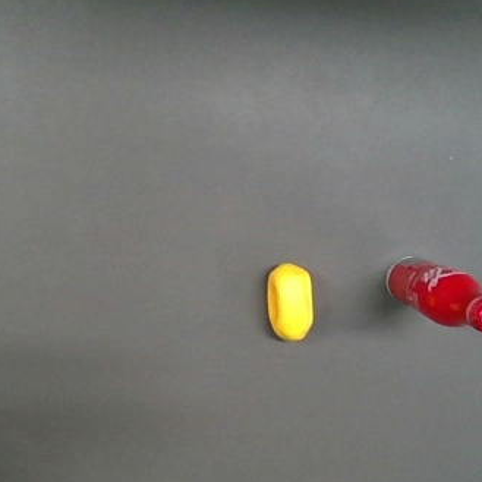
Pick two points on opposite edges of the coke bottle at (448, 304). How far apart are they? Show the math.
Actual size ≈ 5.1 cm
Endpoints: (442, 324), (459, 271)
Size in the image = √((459 - 442)² + (324 - 271)²) = 56 px
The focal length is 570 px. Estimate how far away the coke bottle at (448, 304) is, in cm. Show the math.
Depth = focal length × actual size / size in the image = 570 × 5.1 / 56 = 51.9 cm
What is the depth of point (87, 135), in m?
0.580
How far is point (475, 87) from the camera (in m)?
0.572
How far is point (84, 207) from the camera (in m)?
0.595
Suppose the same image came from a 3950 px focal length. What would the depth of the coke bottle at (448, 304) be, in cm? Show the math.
Depth = focal length × actual size / size in the image = 3950 × 5.1 / 56 = 359.7 cm
